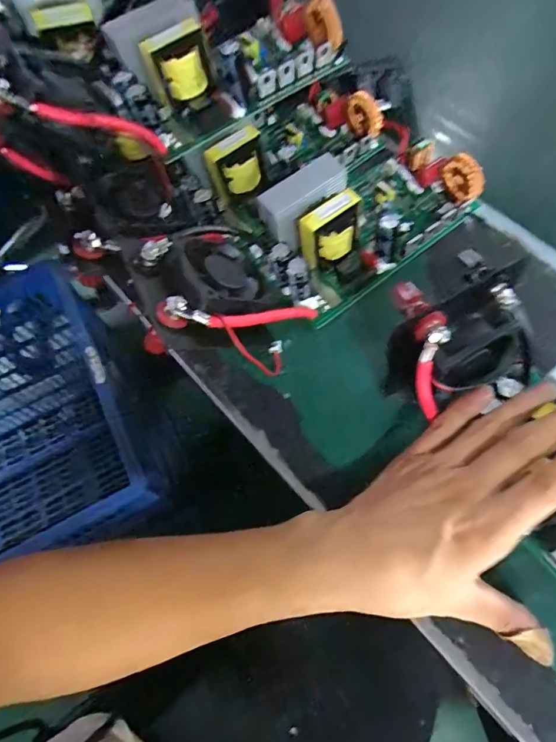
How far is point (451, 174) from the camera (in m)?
0.312
